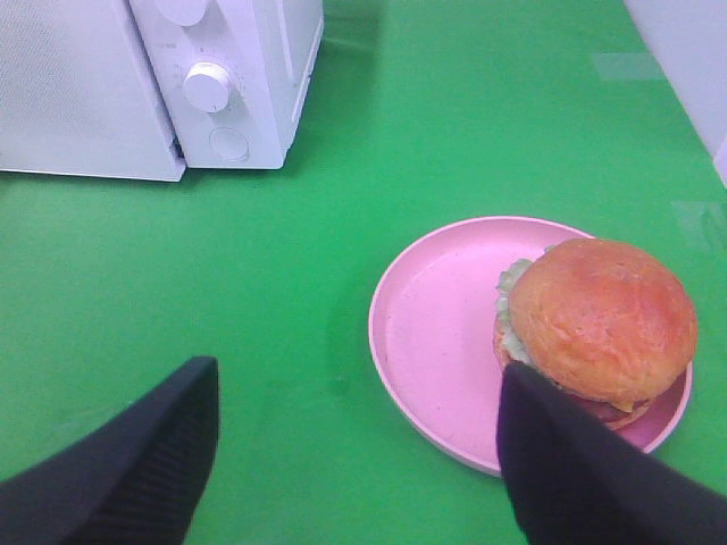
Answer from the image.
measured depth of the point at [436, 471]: 0.349 m.
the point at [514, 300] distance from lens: 0.346 m.
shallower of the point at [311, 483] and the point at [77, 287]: The point at [311, 483].
